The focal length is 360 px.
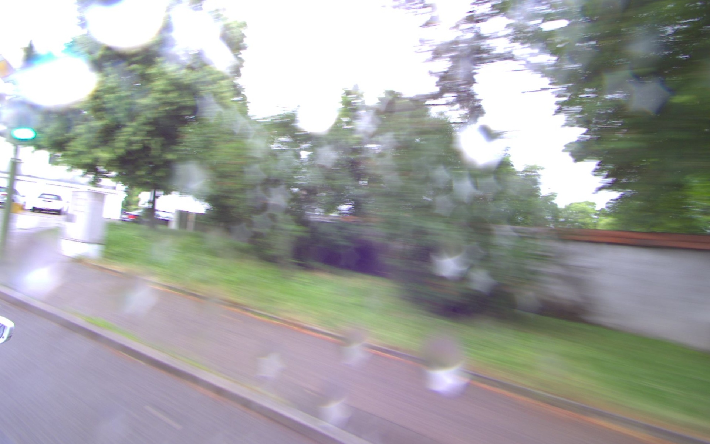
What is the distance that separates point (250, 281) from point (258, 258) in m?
2.92

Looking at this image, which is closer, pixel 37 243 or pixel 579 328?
pixel 579 328

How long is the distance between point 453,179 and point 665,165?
306 centimetres

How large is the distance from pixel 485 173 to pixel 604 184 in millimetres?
6706

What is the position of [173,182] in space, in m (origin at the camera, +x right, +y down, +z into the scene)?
(-5.67, -1.47, 11.30)

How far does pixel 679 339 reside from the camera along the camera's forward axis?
6147mm

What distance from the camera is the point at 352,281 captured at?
8747mm

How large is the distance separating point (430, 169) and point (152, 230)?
1171cm

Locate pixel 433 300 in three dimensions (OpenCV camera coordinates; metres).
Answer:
(1.40, 1.20, 6.66)

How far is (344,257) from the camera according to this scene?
12140 millimetres

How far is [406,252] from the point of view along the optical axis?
22.1 feet

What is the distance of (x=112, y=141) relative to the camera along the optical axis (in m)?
10.2

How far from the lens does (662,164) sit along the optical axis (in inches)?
216

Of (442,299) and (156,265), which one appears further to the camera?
(156,265)

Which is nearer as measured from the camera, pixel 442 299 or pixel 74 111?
pixel 442 299

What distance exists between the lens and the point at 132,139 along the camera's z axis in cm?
1013

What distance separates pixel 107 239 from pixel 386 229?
24.1ft

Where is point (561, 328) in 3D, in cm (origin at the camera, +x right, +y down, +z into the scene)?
(348, 158, 620)

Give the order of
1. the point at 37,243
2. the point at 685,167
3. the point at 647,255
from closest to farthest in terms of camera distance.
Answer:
the point at 685,167
the point at 647,255
the point at 37,243

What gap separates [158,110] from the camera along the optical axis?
33.4 ft

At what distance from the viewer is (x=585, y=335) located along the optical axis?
5929mm

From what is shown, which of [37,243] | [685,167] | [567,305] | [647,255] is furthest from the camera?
[37,243]

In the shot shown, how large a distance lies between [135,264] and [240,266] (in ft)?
6.76
